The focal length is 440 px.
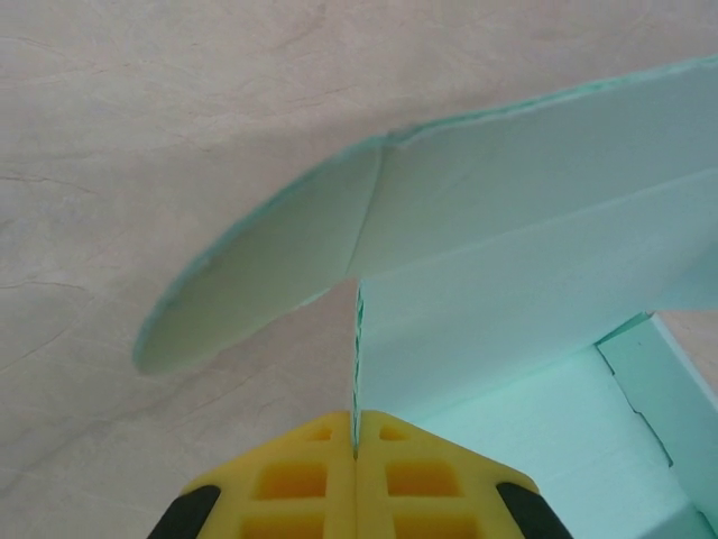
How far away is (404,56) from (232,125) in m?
0.129

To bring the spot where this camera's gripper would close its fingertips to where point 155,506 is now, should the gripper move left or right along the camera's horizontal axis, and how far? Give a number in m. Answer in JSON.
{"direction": "left", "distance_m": 0.080}

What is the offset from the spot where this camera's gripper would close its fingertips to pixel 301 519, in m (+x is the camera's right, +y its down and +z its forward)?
(-0.008, -0.002, -0.035)

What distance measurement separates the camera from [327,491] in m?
0.062

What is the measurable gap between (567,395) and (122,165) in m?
0.259

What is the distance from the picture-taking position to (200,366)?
201 mm

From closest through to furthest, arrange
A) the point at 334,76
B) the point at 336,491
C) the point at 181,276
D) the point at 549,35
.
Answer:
1. the point at 336,491
2. the point at 181,276
3. the point at 334,76
4. the point at 549,35

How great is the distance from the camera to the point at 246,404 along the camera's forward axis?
7.73 inches

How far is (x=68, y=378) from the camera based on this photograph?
0.192 metres

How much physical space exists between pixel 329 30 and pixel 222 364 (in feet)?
0.770

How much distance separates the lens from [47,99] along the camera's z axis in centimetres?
25.2

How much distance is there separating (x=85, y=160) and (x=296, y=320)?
14.7cm

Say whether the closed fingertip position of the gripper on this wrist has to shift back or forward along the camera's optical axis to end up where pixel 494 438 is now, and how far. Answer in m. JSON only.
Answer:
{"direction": "forward", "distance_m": 0.106}

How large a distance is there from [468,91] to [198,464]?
0.269 meters

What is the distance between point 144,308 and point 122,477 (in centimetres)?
7.4

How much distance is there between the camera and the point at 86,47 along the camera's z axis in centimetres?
27.1

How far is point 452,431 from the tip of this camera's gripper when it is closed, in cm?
11.7

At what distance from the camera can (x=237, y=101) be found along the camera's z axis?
0.266m

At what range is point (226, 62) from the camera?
27.9 centimetres

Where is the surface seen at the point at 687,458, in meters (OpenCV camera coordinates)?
(0.148, 0.083, 0.192)

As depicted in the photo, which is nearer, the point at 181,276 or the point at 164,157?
the point at 181,276

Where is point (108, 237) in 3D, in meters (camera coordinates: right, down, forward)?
(-0.124, -0.017, 0.221)

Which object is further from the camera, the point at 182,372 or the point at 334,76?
the point at 334,76

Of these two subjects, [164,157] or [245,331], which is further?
[164,157]

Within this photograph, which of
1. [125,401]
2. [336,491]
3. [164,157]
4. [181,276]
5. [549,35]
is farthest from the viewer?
[549,35]

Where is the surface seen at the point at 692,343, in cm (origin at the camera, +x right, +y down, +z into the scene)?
(18.3, 3.9, 23.4)

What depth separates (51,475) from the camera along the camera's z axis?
0.579ft
